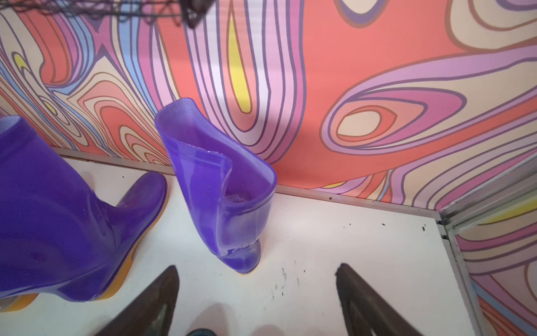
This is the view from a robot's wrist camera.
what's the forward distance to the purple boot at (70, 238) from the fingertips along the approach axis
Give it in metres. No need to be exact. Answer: Approximately 0.12 m.
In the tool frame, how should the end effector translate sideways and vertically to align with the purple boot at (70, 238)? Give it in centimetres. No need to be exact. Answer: Go 25 cm left and 10 cm down.
